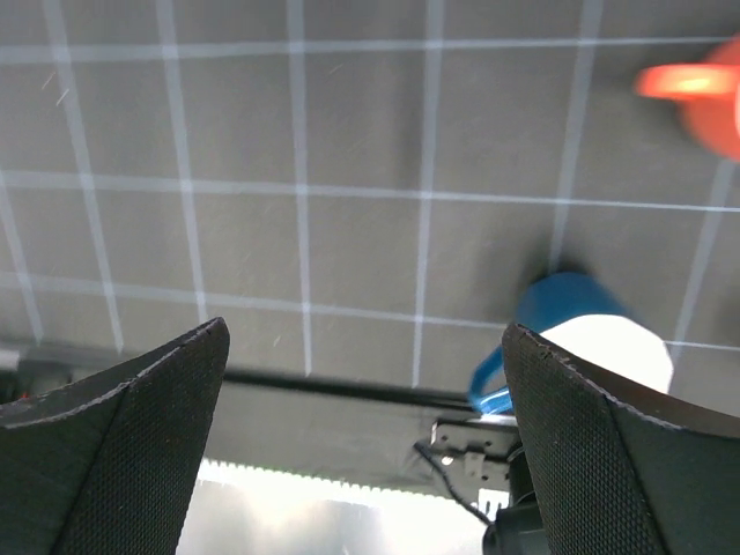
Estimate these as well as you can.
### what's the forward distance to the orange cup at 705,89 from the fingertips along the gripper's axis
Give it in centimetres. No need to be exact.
Around 14 cm forward.

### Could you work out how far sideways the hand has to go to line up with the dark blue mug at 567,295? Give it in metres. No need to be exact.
It's 0.13 m to the right.

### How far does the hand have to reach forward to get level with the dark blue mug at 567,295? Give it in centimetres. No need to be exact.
Still 10 cm.

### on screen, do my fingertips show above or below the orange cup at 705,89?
The fingertips appear below the orange cup at 705,89 in the image.

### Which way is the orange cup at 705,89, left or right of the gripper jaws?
Should be right.

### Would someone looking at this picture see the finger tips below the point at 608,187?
Yes.

